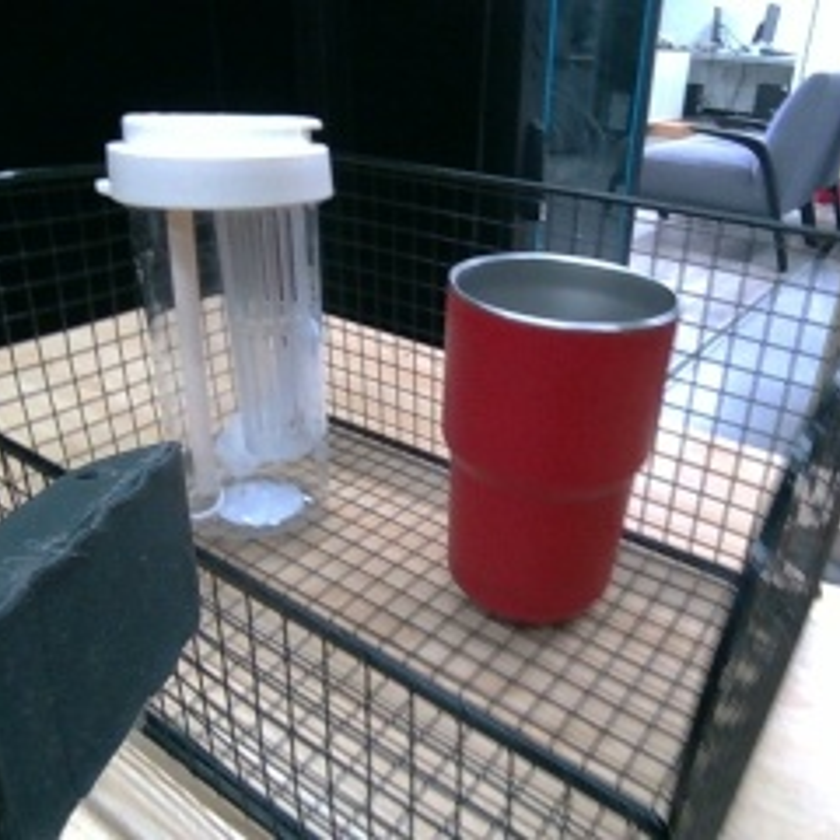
- If you numbered the cup and the white lid from right to left, which would get number 1: the cup or the white lid?
- the cup
- Which of the cup or the white lid could be photographed in full against the smaller backdrop?
- the white lid
- If the robot clears objects from right to left in the image, which does it pick first, the white lid or the cup?
- the cup
- When grasped by the same hand, would the cup stick out less far from the fingers than the white lid?
- no
- If the image is covered over from the bottom upward, is the cup hidden before the white lid?
- yes
